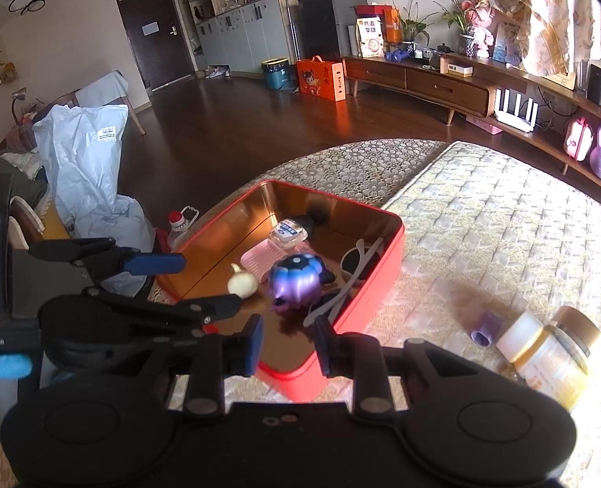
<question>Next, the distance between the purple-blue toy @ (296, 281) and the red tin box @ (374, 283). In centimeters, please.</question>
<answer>Roughly 6.5 centimetres</answer>
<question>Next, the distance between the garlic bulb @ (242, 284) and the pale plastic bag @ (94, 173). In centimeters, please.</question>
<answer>Roughly 71.5 centimetres</answer>
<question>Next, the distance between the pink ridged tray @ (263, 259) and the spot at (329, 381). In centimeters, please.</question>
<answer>Roughly 15.2 centimetres</answer>
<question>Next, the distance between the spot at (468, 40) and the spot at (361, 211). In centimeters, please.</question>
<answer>Roughly 173.2 centimetres</answer>
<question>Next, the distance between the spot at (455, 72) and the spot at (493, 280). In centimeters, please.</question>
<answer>Roughly 163.9 centimetres</answer>
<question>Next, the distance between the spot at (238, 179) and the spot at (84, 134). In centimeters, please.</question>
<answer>Roughly 91.3 centimetres</answer>
